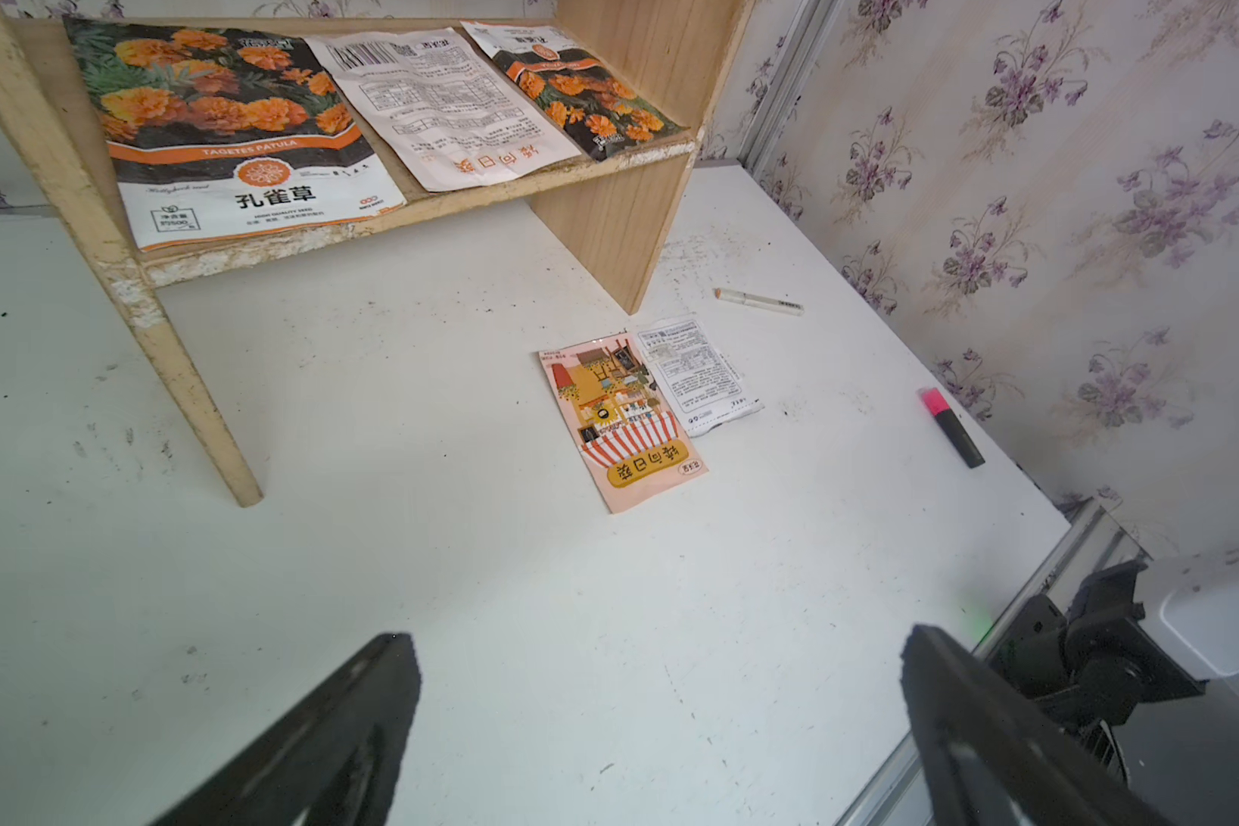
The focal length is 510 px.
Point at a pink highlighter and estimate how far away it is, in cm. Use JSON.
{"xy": [935, 401], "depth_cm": 68.2}
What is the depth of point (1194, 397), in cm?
59.4
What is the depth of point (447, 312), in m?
0.52
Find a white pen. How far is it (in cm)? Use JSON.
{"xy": [723, 294], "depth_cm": 67.9}
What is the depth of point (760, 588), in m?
0.45
